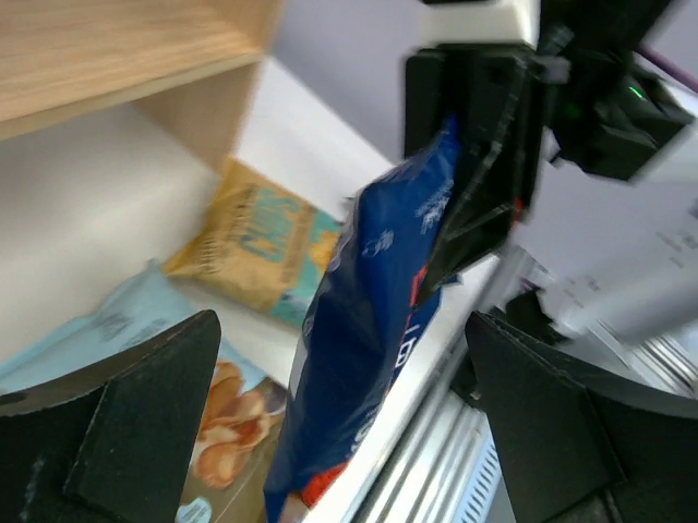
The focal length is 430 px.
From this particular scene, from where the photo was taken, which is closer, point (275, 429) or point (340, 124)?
point (275, 429)

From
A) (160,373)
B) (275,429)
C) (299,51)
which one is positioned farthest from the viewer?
(299,51)

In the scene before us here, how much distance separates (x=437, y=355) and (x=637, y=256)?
11.27 inches

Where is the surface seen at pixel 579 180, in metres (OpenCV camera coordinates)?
(0.412, -0.153, 0.759)

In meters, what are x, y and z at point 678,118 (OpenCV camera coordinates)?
(0.213, -0.096, 0.272)

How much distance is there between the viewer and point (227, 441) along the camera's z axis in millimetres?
375

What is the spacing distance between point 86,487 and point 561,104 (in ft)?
1.012

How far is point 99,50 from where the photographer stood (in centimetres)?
36.3

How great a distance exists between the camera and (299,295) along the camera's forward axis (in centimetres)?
49.9

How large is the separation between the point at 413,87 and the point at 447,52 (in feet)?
0.075

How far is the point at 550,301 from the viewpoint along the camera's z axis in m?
0.547

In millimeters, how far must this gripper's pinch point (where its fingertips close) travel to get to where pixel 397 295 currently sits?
21

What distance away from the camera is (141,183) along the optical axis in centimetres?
56.3

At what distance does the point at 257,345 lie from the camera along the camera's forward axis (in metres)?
0.511

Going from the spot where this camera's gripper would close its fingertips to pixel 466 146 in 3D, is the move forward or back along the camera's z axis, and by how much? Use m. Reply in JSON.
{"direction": "forward", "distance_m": 0.052}

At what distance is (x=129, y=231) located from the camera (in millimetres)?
518

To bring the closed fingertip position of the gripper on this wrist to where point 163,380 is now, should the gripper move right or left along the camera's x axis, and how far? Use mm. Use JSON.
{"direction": "left", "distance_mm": 43}

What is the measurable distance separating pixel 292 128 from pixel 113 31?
0.402 m

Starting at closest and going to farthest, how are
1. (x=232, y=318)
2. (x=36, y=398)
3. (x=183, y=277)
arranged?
(x=36, y=398) → (x=183, y=277) → (x=232, y=318)

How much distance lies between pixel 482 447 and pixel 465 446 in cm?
3.0

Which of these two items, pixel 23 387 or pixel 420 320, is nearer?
pixel 420 320

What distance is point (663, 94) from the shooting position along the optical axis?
28.9 centimetres

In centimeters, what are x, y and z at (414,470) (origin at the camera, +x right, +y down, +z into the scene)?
(7.8, 24.9, 51.4)

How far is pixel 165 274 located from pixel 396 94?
0.608 meters

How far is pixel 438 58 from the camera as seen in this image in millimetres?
202

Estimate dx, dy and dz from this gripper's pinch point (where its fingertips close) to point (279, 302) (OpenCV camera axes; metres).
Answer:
(-0.081, 0.024, 0.347)

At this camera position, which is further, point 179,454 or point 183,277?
point 183,277
